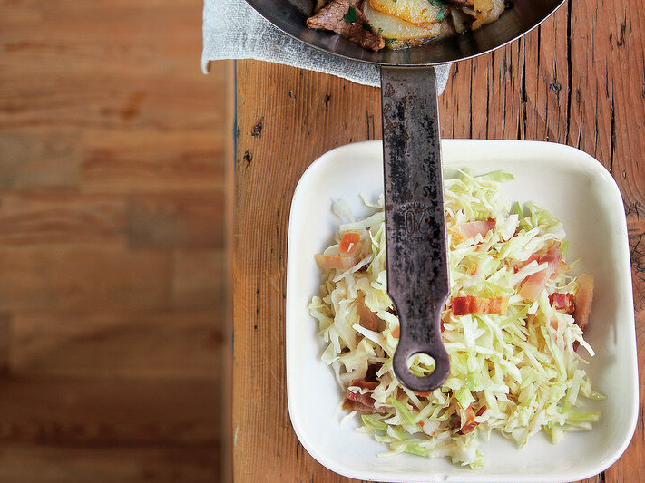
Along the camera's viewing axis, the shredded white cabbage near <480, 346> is 68.5 centimetres out.
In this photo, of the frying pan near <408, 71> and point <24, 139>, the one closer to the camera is the frying pan near <408, 71>.
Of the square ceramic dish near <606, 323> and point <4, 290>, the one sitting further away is point <4, 290>.
